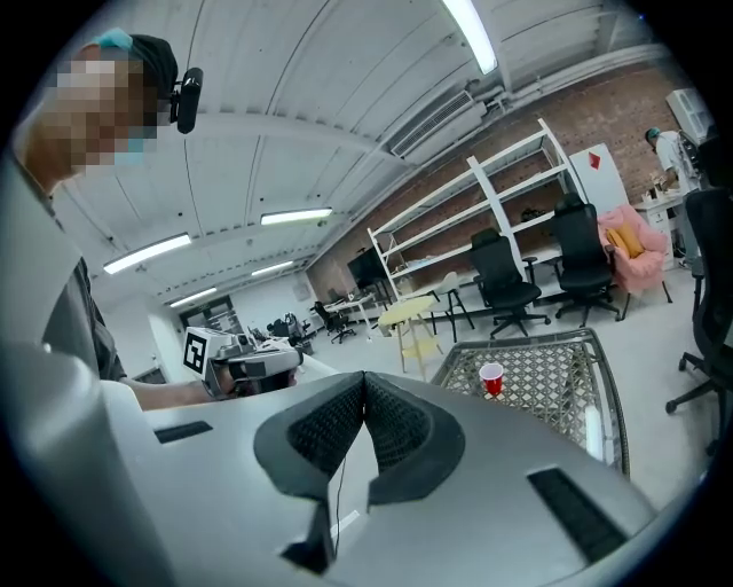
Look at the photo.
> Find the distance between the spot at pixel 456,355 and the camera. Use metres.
0.74 m
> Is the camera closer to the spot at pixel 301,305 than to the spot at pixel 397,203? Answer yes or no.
No
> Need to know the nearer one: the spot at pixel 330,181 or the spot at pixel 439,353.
The spot at pixel 439,353
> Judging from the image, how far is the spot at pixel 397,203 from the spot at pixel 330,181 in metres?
1.34 m
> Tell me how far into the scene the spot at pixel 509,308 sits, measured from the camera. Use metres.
1.34 m
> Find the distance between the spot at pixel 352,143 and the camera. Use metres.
1.70 m
